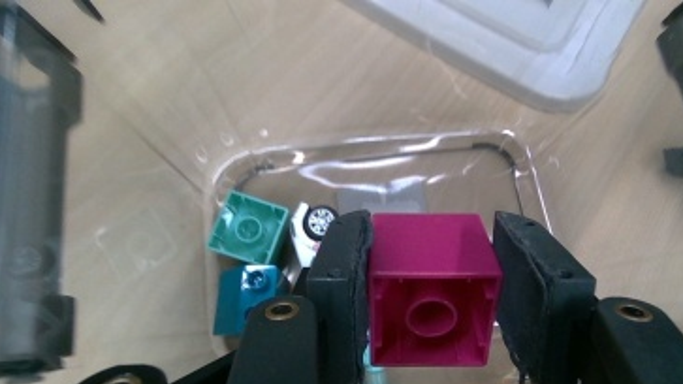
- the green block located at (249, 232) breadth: 3.5 cm
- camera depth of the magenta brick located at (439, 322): 9.3 cm
